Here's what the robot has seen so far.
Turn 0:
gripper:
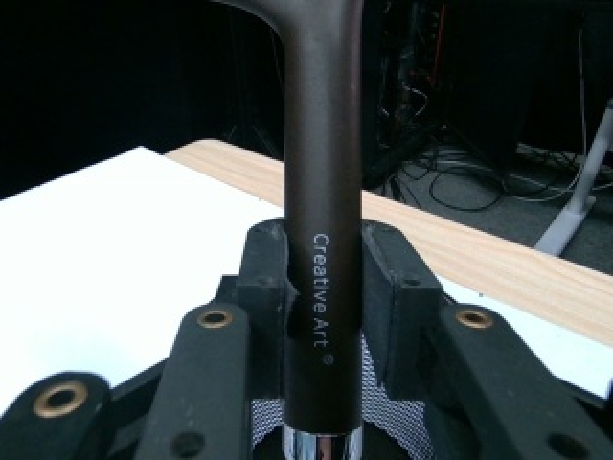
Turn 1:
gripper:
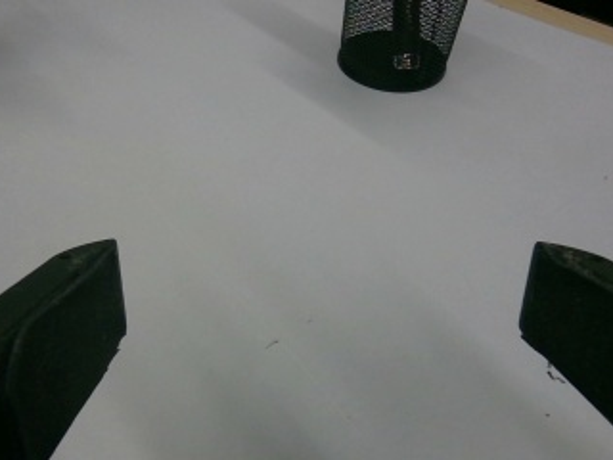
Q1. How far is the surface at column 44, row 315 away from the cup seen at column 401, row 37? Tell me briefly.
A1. They're about 27.4cm apart.

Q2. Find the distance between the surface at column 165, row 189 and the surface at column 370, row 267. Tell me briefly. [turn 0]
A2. About 35.5cm apart.

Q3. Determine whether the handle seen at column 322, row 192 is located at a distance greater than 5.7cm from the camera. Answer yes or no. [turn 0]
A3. Yes

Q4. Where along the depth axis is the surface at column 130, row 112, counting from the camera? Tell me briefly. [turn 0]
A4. Depth: 119.1cm.

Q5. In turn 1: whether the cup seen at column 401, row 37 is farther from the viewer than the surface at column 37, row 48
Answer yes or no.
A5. No

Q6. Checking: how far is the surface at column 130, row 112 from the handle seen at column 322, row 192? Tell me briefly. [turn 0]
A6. They're about 127.0cm apart.

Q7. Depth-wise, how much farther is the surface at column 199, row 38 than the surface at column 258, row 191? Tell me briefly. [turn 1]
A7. 10.8cm, approximately.

